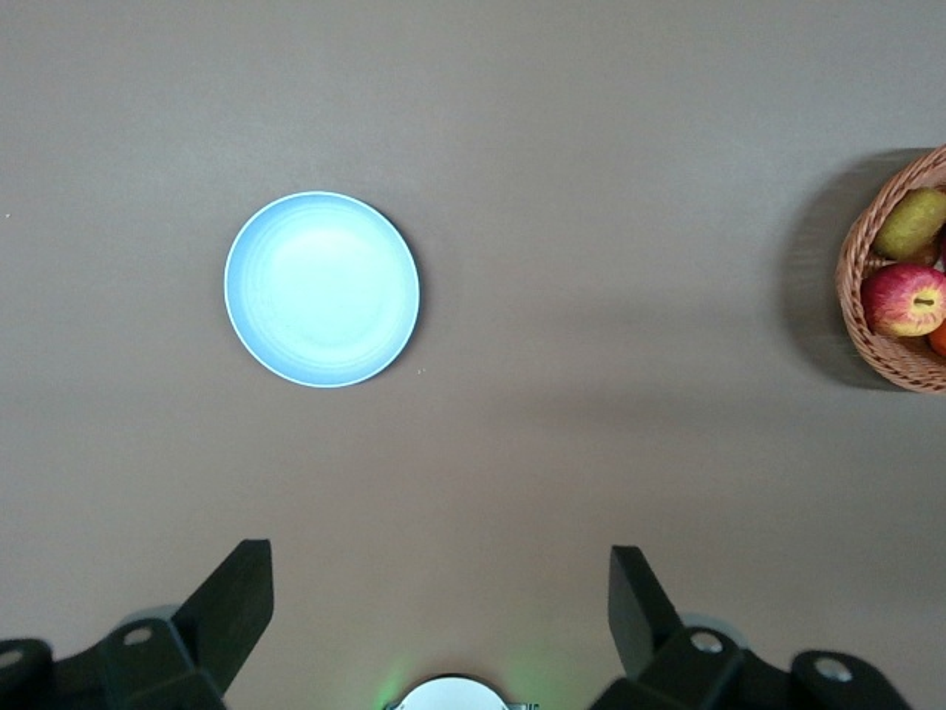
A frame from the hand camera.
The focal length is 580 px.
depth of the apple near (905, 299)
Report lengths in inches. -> 21.0
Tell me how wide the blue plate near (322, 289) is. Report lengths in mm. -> 201
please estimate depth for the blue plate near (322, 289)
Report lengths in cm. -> 60.0
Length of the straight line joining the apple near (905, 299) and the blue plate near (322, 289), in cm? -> 56.9
